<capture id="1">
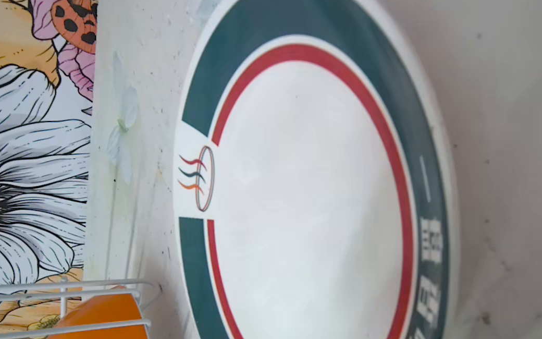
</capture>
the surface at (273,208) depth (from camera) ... 15.9 centimetres
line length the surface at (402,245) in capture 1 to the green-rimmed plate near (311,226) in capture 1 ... 4.5 centimetres
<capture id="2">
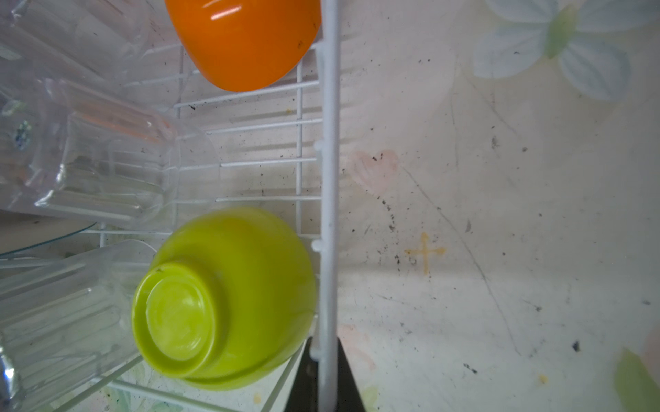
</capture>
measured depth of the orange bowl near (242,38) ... 14.3 centimetres
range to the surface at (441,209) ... 16.0 centimetres
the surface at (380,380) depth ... 16.5 centimetres
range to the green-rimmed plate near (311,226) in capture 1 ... 13.8 centimetres
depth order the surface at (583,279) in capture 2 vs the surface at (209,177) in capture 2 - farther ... The surface at (209,177) in capture 2
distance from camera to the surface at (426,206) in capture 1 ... 8.3 centimetres
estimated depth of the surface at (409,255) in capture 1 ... 9.5 centimetres
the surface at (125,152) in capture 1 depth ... 38.4 centimetres
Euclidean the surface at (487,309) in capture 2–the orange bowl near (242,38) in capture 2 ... 22.4 centimetres
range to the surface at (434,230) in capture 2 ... 16.0 centimetres
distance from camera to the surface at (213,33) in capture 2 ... 14.2 centimetres
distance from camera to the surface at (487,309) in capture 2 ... 15.0 centimetres
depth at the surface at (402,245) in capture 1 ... 10.0 centimetres
